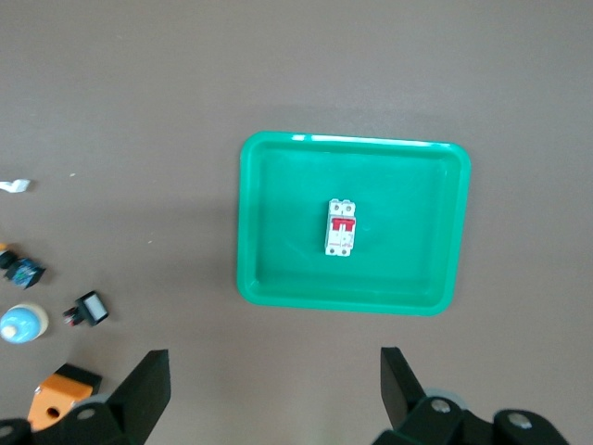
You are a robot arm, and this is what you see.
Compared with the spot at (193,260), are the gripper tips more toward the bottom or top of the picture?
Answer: bottom
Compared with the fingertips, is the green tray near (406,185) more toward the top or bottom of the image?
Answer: top
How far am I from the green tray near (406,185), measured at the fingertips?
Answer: 43.4 centimeters
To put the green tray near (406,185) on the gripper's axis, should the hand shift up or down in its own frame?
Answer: up
